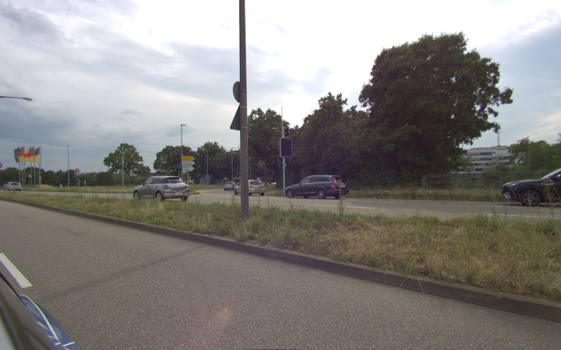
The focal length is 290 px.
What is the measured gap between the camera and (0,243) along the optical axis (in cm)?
755

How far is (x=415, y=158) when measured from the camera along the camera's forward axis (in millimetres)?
22568

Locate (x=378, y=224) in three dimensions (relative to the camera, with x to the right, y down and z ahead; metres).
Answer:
(2.38, 1.13, 6.78)

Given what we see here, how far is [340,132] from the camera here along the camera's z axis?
27.2m

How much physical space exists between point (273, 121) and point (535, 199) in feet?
109

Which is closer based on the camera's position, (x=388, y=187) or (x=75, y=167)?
(x=388, y=187)

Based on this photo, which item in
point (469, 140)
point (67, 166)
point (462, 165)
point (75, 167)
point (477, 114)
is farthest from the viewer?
point (67, 166)

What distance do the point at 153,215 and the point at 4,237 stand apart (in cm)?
405

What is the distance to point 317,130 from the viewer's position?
3048 centimetres

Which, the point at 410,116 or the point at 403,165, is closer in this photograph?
the point at 410,116

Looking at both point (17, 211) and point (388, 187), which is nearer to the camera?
point (17, 211)

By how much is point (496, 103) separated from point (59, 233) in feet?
89.0

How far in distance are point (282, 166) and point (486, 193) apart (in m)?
38.5

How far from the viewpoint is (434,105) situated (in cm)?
2035

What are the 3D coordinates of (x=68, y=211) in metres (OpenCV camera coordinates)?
(-9.76, 1.70, 13.69)

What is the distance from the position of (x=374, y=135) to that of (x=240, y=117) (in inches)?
664

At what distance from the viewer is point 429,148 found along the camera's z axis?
25.3 meters

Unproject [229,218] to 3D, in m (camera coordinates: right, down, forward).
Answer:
(-1.39, 1.27, 8.62)

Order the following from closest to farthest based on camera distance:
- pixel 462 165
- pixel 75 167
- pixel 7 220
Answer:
pixel 7 220 < pixel 462 165 < pixel 75 167

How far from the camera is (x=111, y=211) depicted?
40.9ft

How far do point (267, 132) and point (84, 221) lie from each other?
32.6 metres

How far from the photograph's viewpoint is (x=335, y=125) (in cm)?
3066

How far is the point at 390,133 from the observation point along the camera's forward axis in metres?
22.5
